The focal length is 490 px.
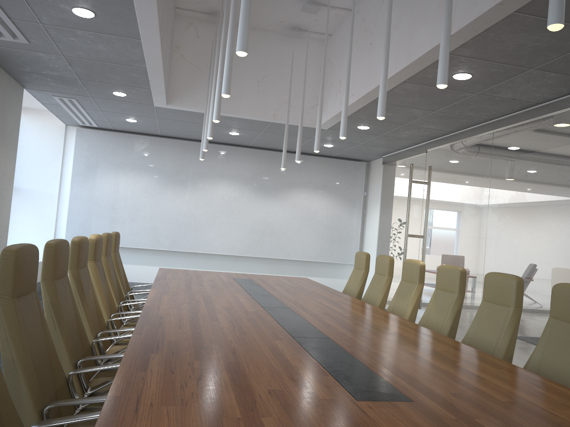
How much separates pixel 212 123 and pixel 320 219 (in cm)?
616

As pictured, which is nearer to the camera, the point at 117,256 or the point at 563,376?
the point at 563,376

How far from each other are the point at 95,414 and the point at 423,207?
782 cm

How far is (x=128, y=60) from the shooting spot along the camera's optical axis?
6.00m

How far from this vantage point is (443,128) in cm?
806

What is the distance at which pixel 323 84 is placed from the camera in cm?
619

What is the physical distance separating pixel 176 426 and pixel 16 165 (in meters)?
10.4

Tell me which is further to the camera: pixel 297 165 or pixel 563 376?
pixel 297 165

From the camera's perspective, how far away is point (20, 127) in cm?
1048

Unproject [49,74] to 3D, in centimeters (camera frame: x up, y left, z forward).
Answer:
(194, 330, 691)

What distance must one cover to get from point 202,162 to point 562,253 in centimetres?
756

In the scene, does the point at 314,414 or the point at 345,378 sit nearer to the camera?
the point at 314,414

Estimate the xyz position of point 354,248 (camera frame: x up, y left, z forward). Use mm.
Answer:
(-848, -1676, 11844)

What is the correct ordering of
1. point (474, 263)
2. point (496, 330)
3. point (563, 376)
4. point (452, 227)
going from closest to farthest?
point (563, 376)
point (496, 330)
point (474, 263)
point (452, 227)

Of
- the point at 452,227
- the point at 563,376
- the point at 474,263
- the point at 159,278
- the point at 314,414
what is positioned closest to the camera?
the point at 314,414

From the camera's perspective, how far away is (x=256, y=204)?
11.4 metres

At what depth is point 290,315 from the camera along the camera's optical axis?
13.6 ft

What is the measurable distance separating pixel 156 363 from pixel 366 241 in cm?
977

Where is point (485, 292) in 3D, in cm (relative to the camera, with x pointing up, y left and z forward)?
(-68, -173, 426)

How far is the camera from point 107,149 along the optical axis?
1069 centimetres

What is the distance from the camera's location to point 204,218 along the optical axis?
11101 millimetres

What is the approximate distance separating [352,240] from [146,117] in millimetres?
5538

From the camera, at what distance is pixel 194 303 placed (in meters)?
4.35
